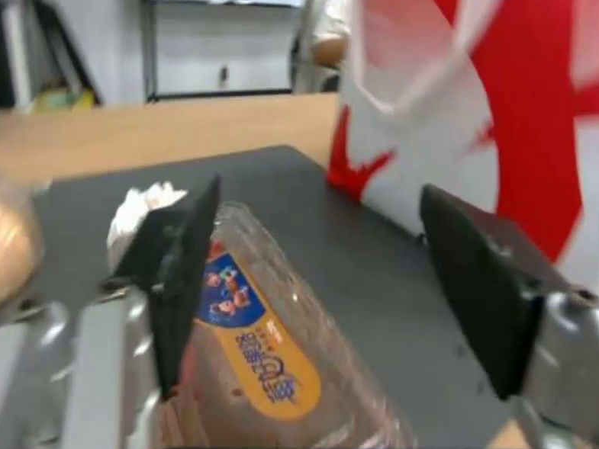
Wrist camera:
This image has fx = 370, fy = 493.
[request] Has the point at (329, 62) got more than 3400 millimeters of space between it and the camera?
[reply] no
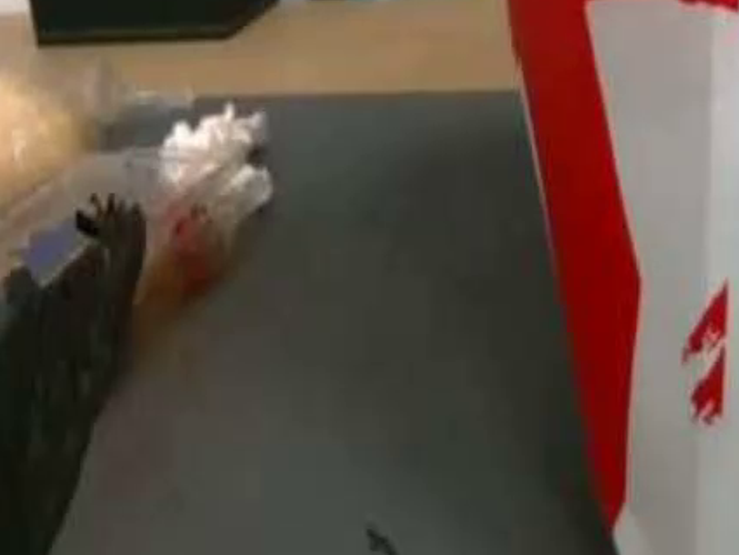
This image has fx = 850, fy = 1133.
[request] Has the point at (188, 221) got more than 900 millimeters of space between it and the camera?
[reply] no
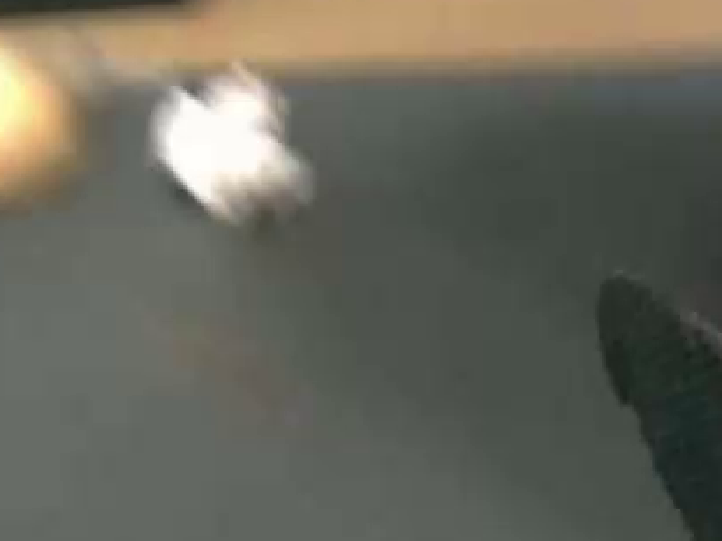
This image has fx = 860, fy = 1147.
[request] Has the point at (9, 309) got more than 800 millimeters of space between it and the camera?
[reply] no
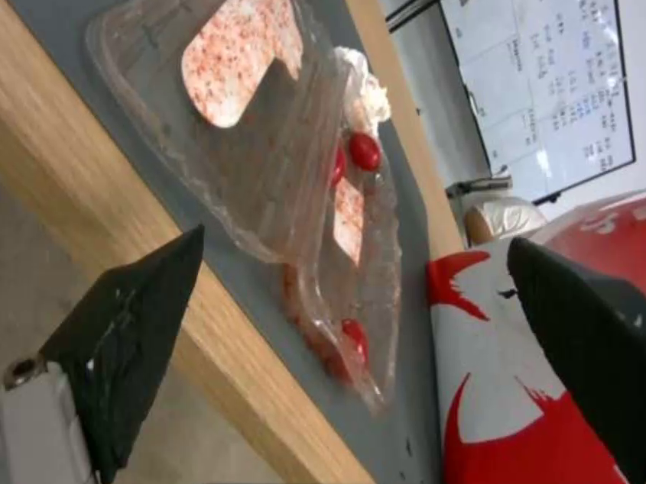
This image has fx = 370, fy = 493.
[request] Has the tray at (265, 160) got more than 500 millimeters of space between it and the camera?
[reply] no
